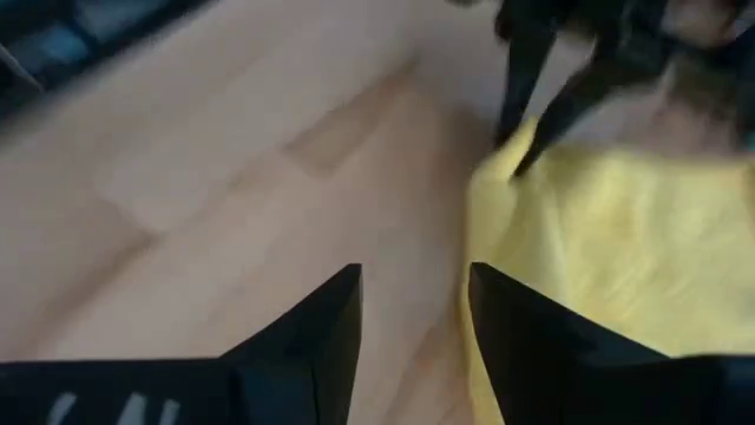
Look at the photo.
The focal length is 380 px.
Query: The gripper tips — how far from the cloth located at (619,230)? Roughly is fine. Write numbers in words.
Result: One hundred fifty millimetres
